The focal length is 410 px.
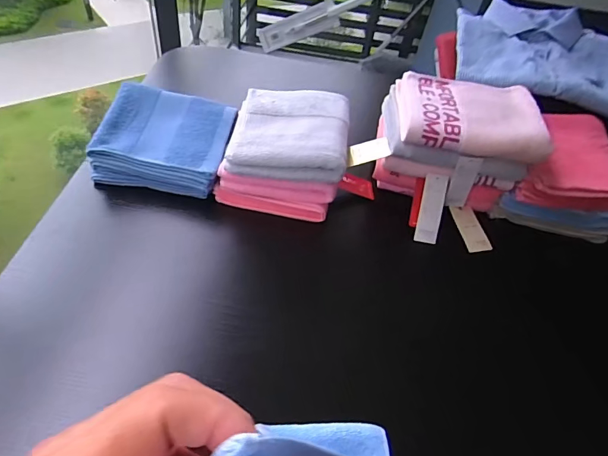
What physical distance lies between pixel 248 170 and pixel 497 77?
43.0 cm

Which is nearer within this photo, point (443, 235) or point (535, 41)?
point (443, 235)

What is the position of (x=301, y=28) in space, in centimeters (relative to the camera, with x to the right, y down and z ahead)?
(-1.5, -100.4, 209.8)

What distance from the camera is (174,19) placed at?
1283mm

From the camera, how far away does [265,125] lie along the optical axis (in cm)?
60.8

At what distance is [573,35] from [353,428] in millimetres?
787

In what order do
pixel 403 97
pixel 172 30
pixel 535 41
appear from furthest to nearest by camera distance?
1. pixel 172 30
2. pixel 535 41
3. pixel 403 97

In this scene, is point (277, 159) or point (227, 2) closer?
point (277, 159)

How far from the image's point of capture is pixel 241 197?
0.596m

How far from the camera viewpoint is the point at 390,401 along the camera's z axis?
74.1 cm

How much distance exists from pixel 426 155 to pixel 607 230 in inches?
11.83

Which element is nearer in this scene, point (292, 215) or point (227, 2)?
point (292, 215)

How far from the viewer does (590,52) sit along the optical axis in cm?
75.4

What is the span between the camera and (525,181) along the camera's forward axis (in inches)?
23.17

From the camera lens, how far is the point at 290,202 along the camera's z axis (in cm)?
58.7

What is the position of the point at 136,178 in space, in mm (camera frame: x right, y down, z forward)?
(-246, -72, 592)

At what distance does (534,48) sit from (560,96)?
0.388 ft

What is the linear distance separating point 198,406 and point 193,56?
56.07 inches

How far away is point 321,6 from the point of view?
6.503 feet

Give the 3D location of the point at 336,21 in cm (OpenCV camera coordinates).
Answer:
(15.1, -99.3, 201.9)

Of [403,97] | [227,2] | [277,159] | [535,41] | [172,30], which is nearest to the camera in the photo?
[277,159]

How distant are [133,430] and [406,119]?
51.4cm

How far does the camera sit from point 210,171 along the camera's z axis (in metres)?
0.566
